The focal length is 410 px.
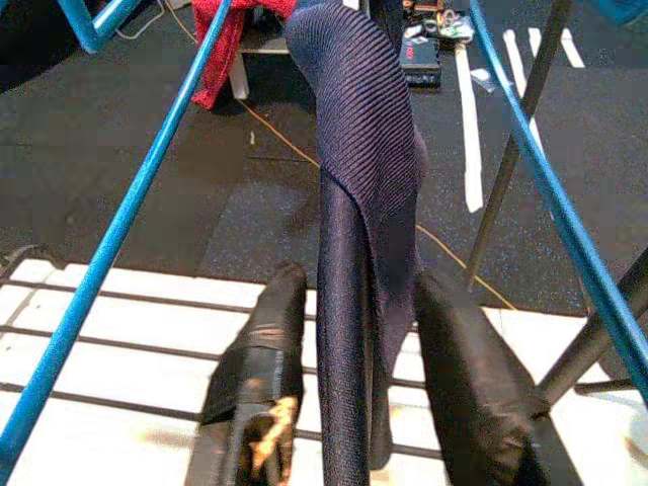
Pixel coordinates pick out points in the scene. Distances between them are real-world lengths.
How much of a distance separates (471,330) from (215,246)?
3.187 ft

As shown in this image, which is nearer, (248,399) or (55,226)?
(248,399)

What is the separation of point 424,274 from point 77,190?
1.290 metres

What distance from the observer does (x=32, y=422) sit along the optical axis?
127mm

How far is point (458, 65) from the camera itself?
1417 millimetres

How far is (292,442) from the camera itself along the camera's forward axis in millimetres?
66

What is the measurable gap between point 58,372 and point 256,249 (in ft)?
2.793

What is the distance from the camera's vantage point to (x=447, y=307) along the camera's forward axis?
80 mm

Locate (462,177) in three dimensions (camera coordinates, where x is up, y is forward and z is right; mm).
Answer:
(166, 1088, 361)

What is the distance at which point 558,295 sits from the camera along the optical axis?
84.9cm

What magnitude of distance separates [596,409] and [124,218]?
83.4 centimetres

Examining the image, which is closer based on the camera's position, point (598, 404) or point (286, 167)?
point (598, 404)

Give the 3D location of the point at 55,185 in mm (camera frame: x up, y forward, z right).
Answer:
(157, 1164, -783)

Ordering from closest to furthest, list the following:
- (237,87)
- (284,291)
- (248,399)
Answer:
(248,399) < (284,291) < (237,87)

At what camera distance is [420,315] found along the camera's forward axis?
89mm

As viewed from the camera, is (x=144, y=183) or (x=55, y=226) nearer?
(x=144, y=183)

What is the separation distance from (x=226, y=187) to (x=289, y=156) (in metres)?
0.206

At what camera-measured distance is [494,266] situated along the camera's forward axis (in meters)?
0.909

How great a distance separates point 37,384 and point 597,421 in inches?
33.02

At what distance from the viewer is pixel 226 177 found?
1147 mm

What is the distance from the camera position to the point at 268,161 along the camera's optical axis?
3.872 feet

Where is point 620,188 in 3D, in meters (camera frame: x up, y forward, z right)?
(0.128, 1.009, 0.728)

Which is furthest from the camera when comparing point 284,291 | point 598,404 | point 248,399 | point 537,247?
point 537,247
